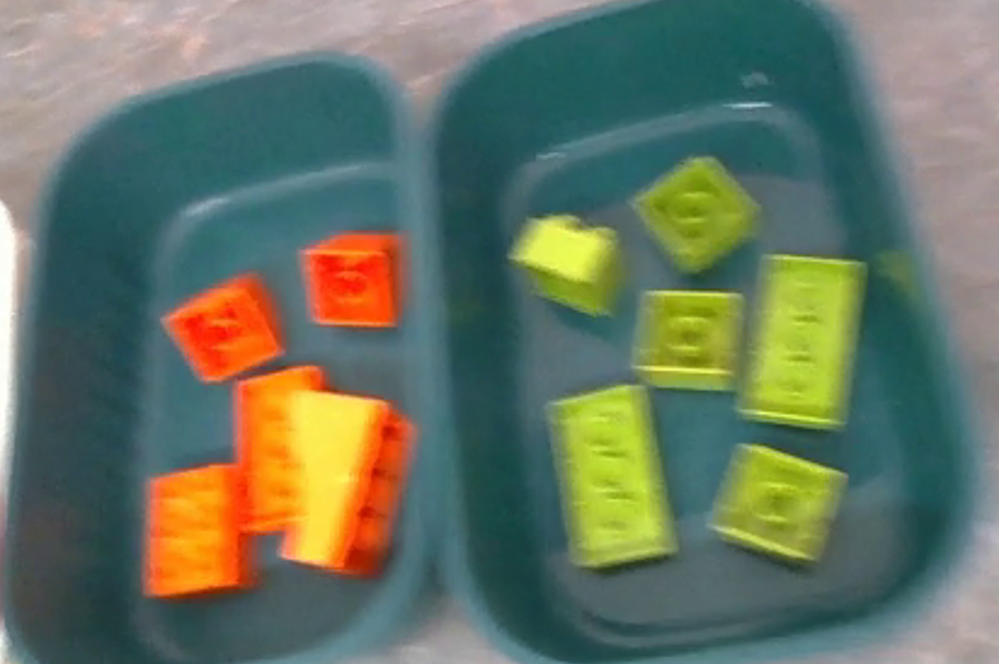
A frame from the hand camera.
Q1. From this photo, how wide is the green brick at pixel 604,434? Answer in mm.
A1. 37 mm.

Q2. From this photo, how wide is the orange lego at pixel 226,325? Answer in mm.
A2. 42 mm.

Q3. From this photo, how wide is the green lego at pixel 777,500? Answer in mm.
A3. 37 mm.

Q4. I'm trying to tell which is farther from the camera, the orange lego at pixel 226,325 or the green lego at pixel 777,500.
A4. The orange lego.

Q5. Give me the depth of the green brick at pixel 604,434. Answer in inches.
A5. 13.9 in.

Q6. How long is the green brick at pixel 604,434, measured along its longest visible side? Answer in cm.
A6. 6.4 cm.

